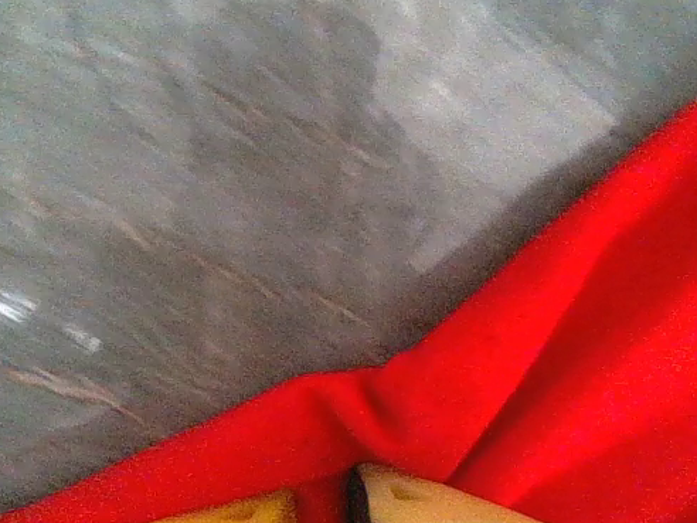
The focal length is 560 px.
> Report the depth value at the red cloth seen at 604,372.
about 3.3 inches
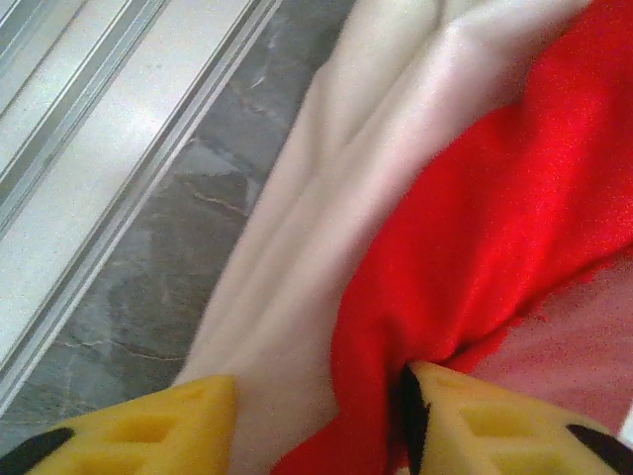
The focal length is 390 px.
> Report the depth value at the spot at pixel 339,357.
about 3.4 inches
